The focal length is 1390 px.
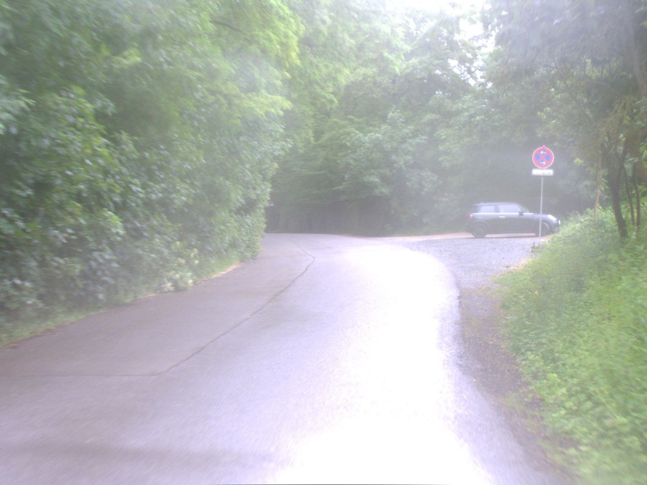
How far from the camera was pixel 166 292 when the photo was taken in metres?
26.2

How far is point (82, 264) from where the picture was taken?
60.0 ft

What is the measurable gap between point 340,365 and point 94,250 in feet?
20.4

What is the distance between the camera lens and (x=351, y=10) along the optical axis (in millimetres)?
37551

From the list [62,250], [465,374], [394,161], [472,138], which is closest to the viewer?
[465,374]

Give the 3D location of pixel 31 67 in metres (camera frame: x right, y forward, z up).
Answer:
(-3.47, 16.45, 2.07)

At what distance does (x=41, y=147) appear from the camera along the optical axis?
15600 mm

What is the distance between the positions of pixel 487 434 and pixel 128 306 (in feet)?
43.7

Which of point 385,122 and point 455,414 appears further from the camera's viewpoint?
point 385,122

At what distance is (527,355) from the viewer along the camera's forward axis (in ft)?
57.7

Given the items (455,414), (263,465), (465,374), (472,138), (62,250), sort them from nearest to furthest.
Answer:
1. (263,465)
2. (455,414)
3. (465,374)
4. (62,250)
5. (472,138)

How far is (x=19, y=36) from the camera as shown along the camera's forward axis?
14.8 m

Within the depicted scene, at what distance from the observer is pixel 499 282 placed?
2917 cm

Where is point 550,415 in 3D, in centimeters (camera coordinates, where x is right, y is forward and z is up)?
(217, 1331, -165)

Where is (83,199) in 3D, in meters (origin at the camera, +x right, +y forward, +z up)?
(-3.41, 19.65, 0.61)

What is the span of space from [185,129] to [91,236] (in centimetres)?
515

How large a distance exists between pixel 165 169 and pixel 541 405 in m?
11.5

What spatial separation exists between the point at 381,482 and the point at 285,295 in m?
16.3

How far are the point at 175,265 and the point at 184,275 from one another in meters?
0.25

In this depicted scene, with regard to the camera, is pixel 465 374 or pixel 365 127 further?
pixel 365 127

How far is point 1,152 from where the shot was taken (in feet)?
53.1

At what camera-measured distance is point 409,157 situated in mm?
66870

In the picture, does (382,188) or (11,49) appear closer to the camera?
(11,49)
